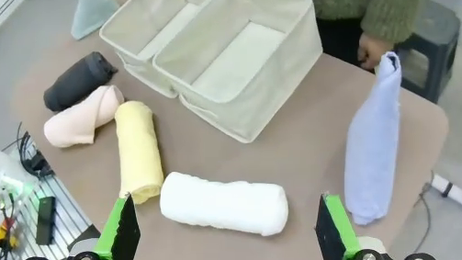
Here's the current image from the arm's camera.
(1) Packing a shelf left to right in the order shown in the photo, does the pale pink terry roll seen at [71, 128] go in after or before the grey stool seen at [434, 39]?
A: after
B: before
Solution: B
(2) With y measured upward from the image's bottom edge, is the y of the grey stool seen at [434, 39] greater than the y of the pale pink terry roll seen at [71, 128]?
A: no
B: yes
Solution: B
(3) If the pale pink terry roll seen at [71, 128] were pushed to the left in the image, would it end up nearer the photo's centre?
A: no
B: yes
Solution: A
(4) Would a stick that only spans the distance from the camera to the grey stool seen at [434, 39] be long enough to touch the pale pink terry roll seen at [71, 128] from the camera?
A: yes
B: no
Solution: A
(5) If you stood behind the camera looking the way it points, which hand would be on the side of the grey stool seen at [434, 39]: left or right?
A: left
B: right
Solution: B
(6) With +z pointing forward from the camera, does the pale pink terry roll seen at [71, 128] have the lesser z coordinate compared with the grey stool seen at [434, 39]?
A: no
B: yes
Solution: B
